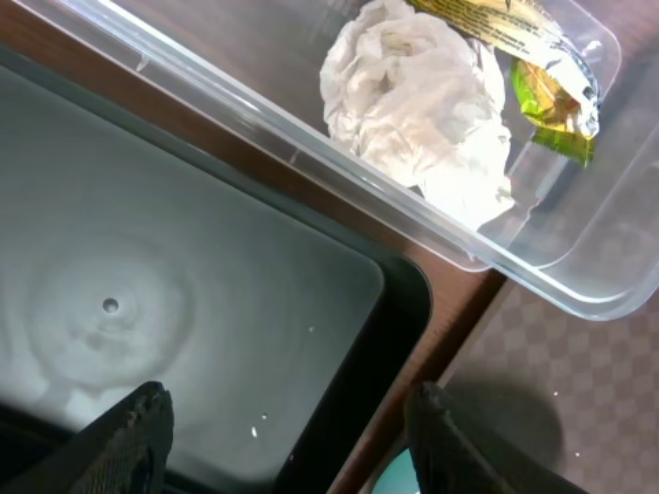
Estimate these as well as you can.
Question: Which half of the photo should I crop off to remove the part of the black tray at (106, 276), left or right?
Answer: left

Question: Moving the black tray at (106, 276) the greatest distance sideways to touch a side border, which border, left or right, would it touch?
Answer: right

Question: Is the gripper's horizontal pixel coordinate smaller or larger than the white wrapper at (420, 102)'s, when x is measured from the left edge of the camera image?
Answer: smaller

